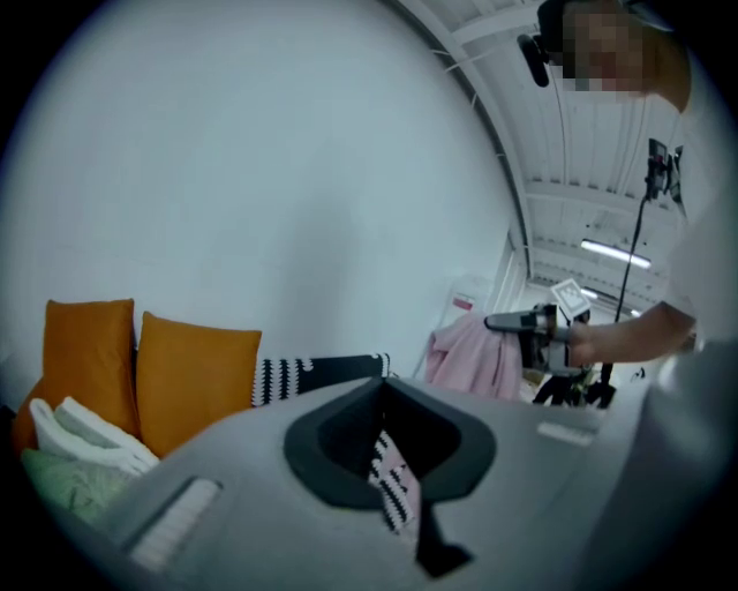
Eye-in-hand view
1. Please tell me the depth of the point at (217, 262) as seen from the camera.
Around 47.7 centimeters
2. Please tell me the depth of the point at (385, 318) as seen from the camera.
Around 104.6 centimeters
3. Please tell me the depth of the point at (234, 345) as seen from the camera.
Around 50.3 centimeters
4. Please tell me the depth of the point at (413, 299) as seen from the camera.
Around 115.4 centimeters
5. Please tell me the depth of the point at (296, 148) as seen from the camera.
Around 50.8 centimeters
